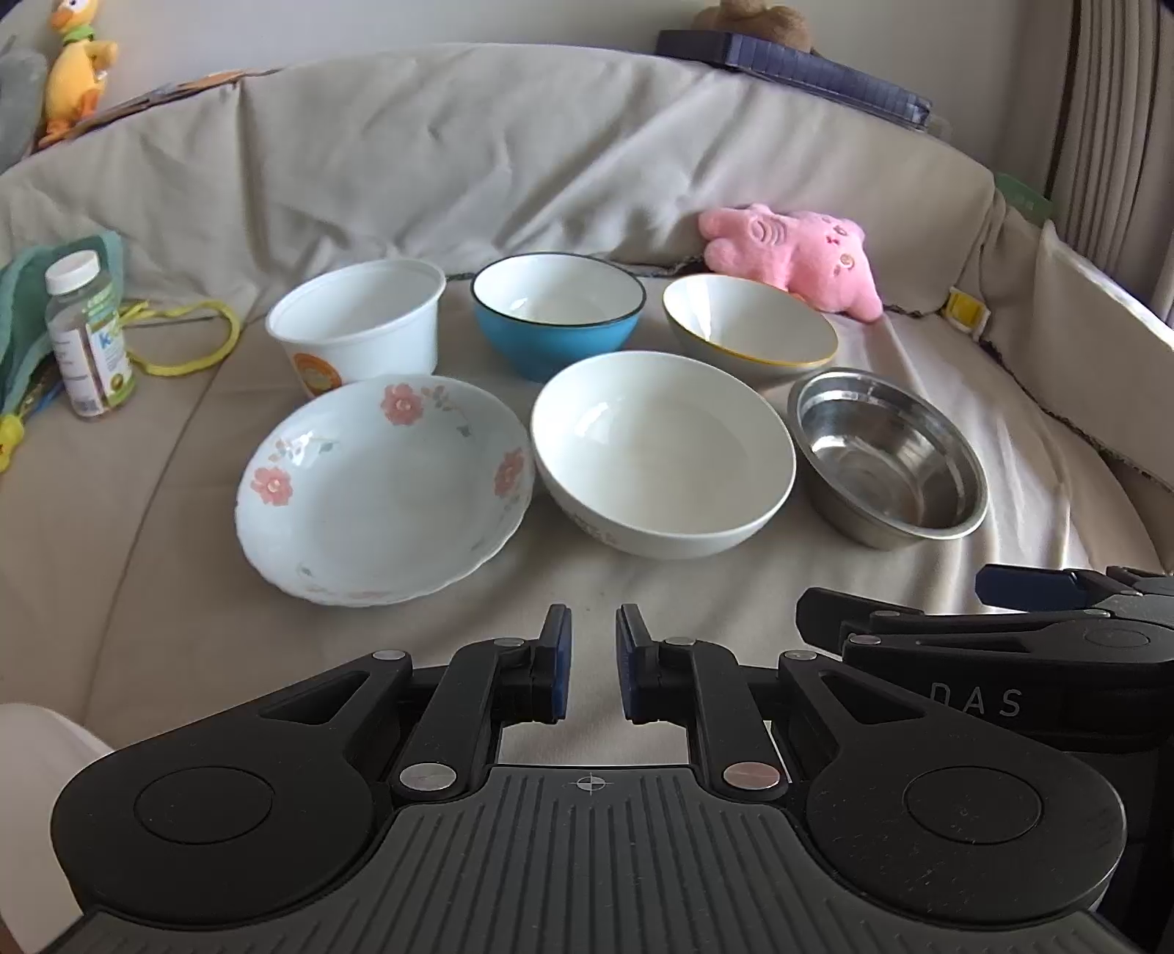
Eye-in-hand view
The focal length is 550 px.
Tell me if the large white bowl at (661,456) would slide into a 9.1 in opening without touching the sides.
Yes.
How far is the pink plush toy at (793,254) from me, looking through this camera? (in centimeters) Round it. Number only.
58
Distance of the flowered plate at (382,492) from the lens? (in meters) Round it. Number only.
0.34
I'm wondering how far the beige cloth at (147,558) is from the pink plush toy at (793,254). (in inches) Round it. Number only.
28
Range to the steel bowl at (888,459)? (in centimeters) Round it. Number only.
41
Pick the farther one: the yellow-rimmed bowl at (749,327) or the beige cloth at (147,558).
yellow-rimmed bowl
